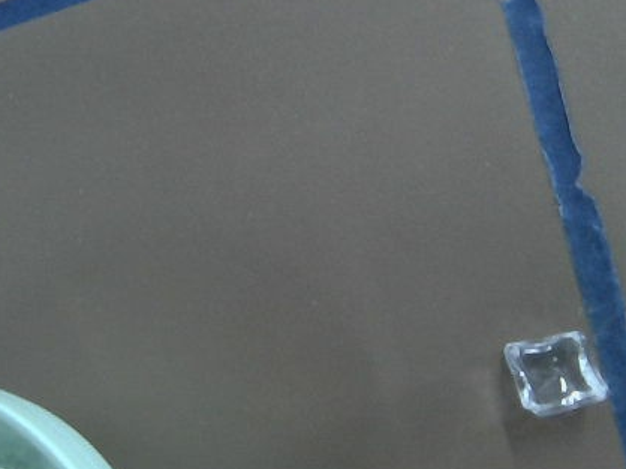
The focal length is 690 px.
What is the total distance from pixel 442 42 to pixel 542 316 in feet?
0.276

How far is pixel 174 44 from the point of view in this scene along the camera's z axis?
0.726 feet

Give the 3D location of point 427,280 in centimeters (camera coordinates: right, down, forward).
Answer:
(3.3, 1.3, 20.4)

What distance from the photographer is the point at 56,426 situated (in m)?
0.174

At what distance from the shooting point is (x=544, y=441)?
19.5cm

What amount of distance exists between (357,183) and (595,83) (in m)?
0.071

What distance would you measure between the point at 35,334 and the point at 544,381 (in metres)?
0.156

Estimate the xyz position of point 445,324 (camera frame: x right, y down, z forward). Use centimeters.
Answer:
(3.8, 2.6, 20.2)

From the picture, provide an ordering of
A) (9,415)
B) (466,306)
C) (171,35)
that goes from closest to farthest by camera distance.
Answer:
1. (9,415)
2. (466,306)
3. (171,35)

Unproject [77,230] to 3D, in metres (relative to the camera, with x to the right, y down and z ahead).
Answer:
(-0.077, -0.002, 0.220)

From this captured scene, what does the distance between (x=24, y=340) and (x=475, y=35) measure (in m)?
0.169

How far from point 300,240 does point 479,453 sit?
0.079 metres

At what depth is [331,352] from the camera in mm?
205

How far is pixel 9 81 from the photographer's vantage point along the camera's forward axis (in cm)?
22.8

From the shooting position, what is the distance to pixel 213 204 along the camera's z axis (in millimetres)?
214

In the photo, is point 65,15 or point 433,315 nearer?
point 433,315

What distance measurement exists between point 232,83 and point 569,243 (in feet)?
0.360

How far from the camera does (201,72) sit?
21.9cm

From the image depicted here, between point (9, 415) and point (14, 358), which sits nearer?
point (9, 415)

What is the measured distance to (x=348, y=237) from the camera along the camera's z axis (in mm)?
208

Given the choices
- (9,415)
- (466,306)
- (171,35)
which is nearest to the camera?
(9,415)

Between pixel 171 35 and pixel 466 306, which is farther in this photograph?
pixel 171 35

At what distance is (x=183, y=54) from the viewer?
0.221 m
